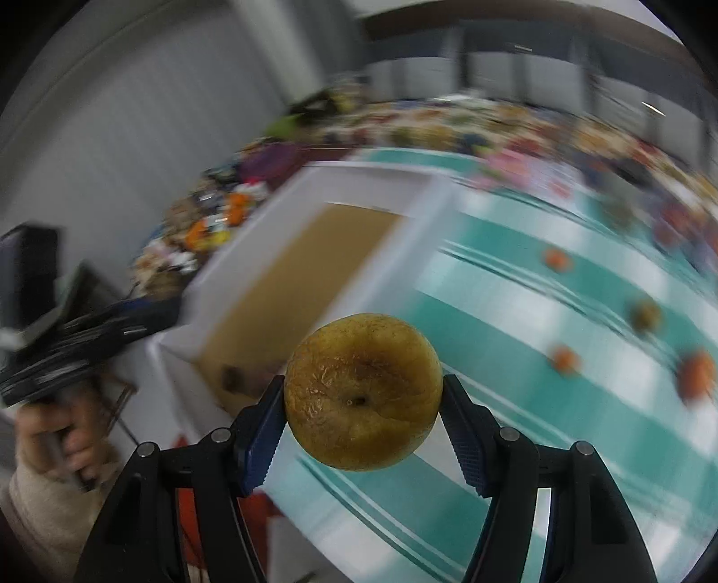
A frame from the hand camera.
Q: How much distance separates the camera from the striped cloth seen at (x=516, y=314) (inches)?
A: 12.2
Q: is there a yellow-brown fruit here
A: Yes.
